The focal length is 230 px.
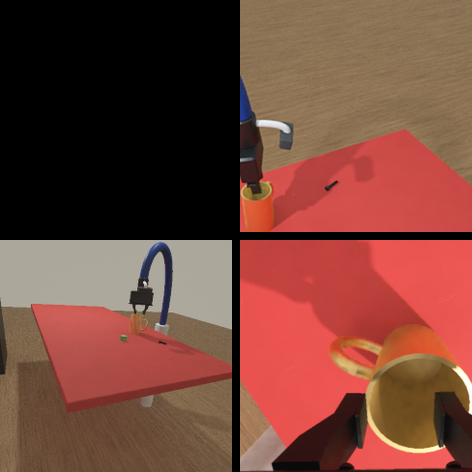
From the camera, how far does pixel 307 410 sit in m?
0.27

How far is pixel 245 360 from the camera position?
10.38 inches

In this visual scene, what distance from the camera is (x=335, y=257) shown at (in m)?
0.21

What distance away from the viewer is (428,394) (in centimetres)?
20.2

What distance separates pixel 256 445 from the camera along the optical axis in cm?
39.2

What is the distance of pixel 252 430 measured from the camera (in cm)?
112.6

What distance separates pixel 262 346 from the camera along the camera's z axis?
255mm
